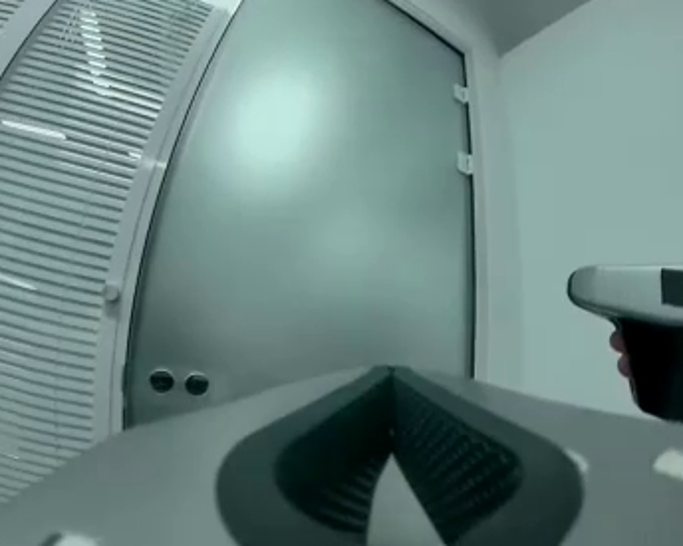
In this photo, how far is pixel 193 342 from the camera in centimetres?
56.2

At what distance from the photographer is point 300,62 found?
27.35 inches

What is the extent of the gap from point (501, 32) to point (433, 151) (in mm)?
1210

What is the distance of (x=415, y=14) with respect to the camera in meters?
0.905

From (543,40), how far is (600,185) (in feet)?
2.593

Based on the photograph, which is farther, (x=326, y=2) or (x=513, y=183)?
(x=513, y=183)

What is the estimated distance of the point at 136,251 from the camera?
1.688 feet

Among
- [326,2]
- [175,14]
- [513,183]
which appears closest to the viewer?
[175,14]

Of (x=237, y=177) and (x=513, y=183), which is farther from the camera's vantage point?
(x=513, y=183)

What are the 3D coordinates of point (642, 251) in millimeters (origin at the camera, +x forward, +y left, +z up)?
(608, -858, 30)

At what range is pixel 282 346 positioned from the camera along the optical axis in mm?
633

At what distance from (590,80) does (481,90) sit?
1.467 feet

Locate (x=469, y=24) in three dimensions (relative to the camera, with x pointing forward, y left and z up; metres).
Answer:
(1.074, -0.594, 1.215)

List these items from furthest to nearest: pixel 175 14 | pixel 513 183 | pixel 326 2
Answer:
pixel 513 183, pixel 326 2, pixel 175 14

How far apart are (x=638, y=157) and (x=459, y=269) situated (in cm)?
69.5

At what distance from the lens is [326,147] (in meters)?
0.714

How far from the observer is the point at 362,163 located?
75.6 cm

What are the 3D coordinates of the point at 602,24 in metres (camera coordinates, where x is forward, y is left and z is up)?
(0.650, -1.003, 0.961)

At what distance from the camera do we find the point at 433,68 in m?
0.933

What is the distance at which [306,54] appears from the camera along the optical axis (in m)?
0.704

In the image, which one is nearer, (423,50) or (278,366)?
(278,366)

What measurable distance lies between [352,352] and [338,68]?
2.533ft

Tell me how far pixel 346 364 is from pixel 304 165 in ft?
1.545
